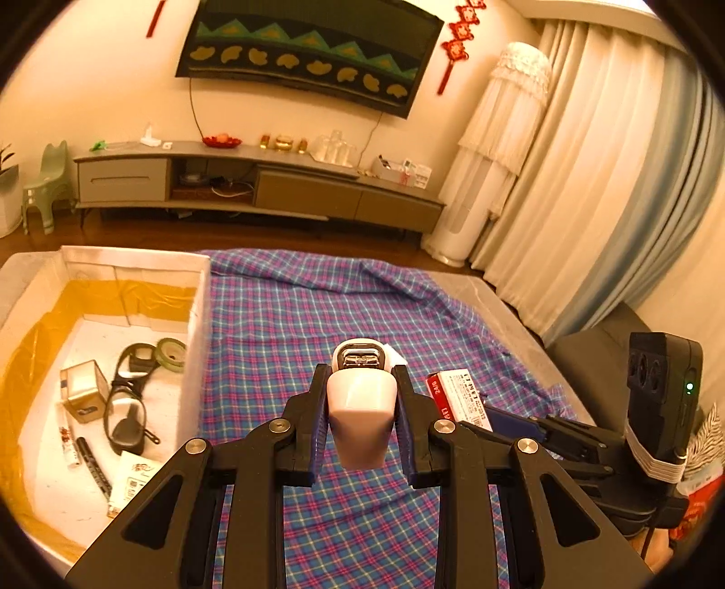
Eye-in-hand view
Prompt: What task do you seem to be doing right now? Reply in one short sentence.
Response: I seem to be handling a small white object held in my gripper, perhaps sorting items beside an open box.

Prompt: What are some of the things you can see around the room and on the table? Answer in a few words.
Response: TV, cabinet, curtains, open box, plaid cloth, small items

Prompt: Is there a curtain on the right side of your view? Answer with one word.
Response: Yes

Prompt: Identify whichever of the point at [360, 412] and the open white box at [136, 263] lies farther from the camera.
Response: open white box

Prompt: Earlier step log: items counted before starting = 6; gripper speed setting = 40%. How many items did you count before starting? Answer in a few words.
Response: 6 items

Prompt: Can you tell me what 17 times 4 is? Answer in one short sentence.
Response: 17 times 4 is 68.

